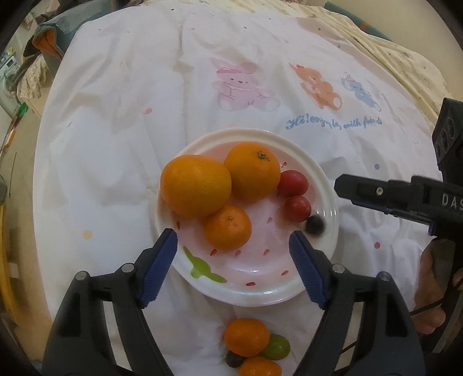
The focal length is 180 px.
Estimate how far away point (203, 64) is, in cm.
26.7
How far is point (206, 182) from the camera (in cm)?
13.9
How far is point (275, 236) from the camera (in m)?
0.188
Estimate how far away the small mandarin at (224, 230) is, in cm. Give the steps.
Real span ≈ 4.5 cm
Endpoints: (208, 242), (248, 215)
Span in the image = √((248 − 208)² + (242 − 215)²) = 48 px
Distance = focal length × real span / span in the image = 180 × 4.5 / 48 = 16.9 cm
